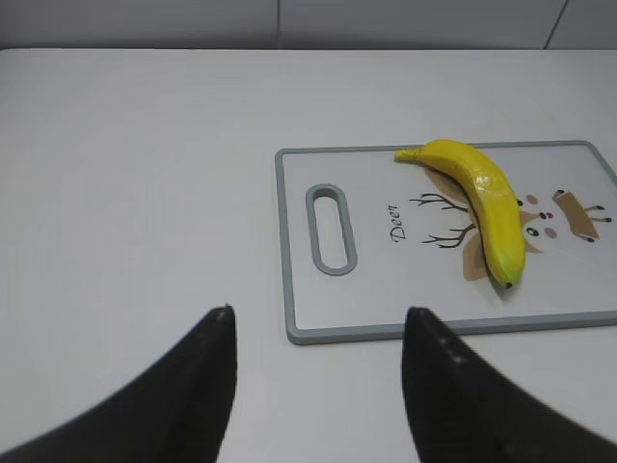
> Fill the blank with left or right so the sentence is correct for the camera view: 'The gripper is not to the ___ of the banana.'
right
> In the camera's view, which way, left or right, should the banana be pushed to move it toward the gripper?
left
